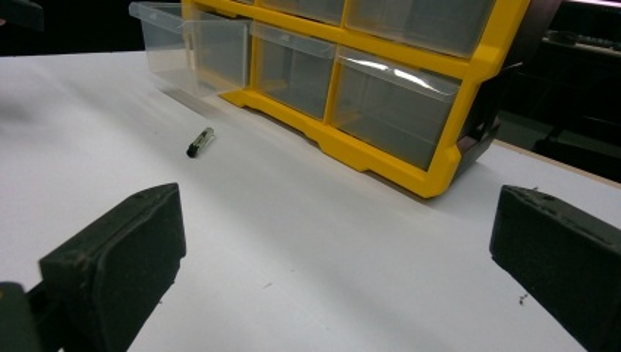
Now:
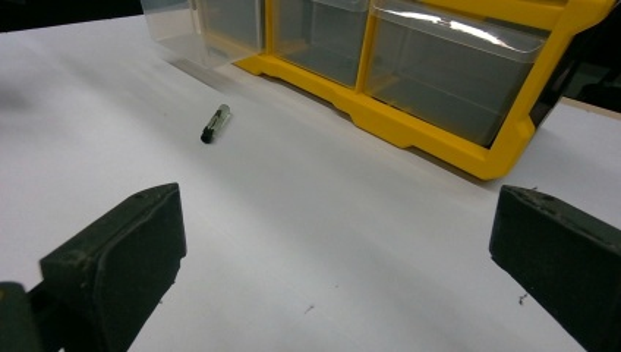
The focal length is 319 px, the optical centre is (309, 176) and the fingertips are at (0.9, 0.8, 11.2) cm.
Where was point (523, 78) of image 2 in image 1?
[447, 114]
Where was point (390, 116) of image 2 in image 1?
[350, 143]
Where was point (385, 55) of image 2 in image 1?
[352, 97]
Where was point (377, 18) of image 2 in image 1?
[341, 64]
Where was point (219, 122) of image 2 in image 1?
[203, 141]
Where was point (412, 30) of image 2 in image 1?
[367, 75]
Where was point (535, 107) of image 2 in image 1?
[461, 139]
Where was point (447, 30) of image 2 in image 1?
[391, 75]
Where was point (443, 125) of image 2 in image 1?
[394, 153]
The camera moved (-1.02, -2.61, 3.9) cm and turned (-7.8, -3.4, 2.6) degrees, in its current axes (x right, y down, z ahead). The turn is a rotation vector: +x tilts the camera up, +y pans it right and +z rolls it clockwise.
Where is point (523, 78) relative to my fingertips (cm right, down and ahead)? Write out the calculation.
Same point in image 1: (447, 114)
Lens distortion: small
Corrected for the turn = (447, 114) rotated by (7.8, 3.4, -2.6) degrees = (472, 58)
Parallax in x = 472 - 523 = -51 px
Pixels from centre = 472 - 309 = 163 px
Depth = (focal length × move right - pixels from centre × move ahead) / parallax = (319 × (-1.02) - 163 × 3.9) / (-51) = (-325.38 - 635.7) / (-51) = -961.08 / (-51) = 18.8 cm
Right of the camera ≈ 12.8 cm
Down from the camera ≈ -5.9 cm
Offset = (right, down, depth) - fingertips = (12.8, -5.9, 18.8) - (0.9, 0.8, 11.2) = (11.9, -6.7, 7.6) cm
Would closing now pinch that exact spot? no
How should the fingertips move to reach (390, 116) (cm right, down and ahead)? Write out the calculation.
Same point in image 1: (350, 143)
Lens distortion: small
Corrected for the turn = (350, 143) rotated by (7.8, 3.4, -2.6) degrees = (368, 95)
Parallax in x = 368 - 390 = -22 px
Pixels from centre = 368 - 309 = 59 px
Depth = (focal length × move right - pixels from centre × move ahead) / parallax = (319 × (-1.02) - 59 × 3.9) / (-22) = (-325.38 - 230.1) / (-22) = -555.48 / (-22) = 25.2 cm
Right of the camera = (x - centre x) × depth / focal length = (390 - 309) × 25.2 / 319 = 6.4 cm
Down from the camera = (y - centre y) × depth / focal length = (116 - 176) × 25.2 / 319 = -4.7 cm
Offset = (right, down, depth) - fingertips = (6.4, -4.7, 25.2) - (0.9, 0.8, 11.2) = (5.5, -5.5, 14.0) cm
Would closing now pinch that exact spot? no
